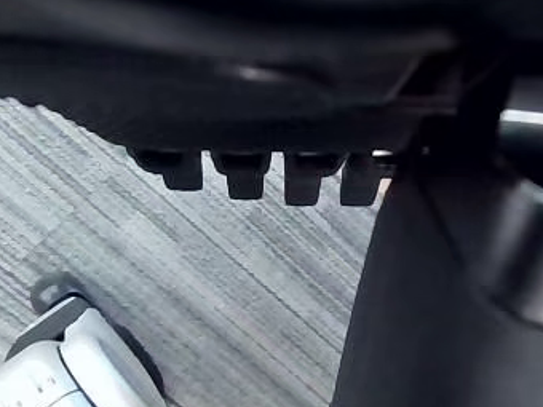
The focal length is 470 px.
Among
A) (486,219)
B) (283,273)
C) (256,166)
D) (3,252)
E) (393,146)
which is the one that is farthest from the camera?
(283,273)

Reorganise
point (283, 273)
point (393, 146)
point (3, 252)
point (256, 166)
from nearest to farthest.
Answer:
1. point (393, 146)
2. point (256, 166)
3. point (3, 252)
4. point (283, 273)

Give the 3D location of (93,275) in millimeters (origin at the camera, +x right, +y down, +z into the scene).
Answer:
(-211, 86, 566)

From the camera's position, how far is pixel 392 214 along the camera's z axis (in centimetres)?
6.2

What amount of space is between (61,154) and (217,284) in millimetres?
244

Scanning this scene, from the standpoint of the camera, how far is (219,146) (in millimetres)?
78

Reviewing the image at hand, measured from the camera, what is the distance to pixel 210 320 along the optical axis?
59.0cm

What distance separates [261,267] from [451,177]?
0.58m

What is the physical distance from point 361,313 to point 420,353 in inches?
0.69

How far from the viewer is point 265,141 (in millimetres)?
74

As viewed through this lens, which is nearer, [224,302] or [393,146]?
[393,146]

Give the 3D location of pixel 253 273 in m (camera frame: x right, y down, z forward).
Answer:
(-0.024, 0.093, 0.619)

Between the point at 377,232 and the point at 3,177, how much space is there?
59.3 centimetres

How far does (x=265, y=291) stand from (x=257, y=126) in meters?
0.56

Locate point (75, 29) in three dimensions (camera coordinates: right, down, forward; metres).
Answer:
(-0.018, -0.016, 0.048)

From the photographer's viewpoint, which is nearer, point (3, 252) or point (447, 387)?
point (447, 387)

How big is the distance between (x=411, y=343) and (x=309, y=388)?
0.60m

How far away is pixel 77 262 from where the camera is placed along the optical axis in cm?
56.5

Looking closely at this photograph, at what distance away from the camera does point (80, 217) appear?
57.7cm

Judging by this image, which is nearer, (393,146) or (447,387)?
(447,387)

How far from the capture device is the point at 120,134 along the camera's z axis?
3.01 inches

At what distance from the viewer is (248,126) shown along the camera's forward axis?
0.224ft

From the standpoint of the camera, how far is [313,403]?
600 millimetres
